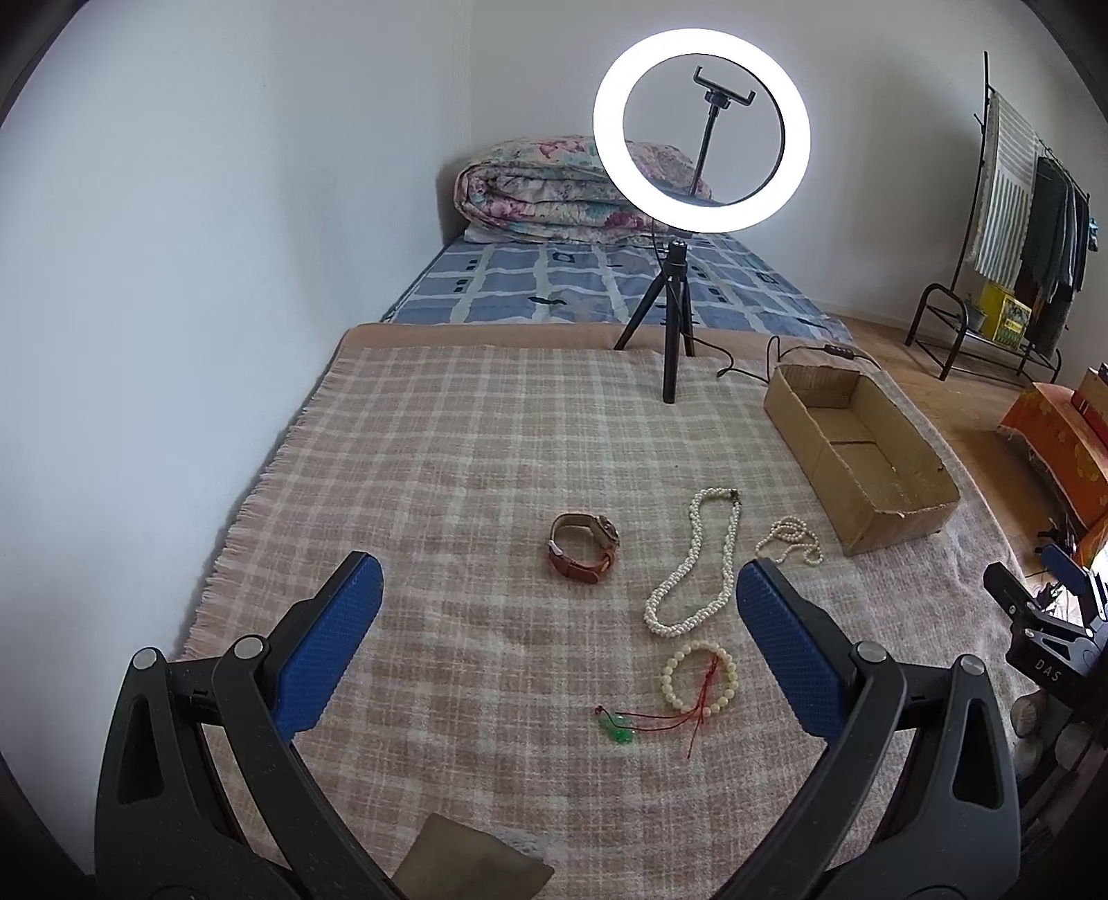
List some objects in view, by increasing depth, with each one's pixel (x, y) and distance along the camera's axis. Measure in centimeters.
- ring light: [613, 91]; 33.2 cm
- brown leather watch: [604, 532]; 34.8 cm
- white pearl necklace: [793, 532]; 36.1 cm
- cardboard box: [878, 482]; 40.4 cm
- floral folded quilt: [554, 188]; 104.9 cm

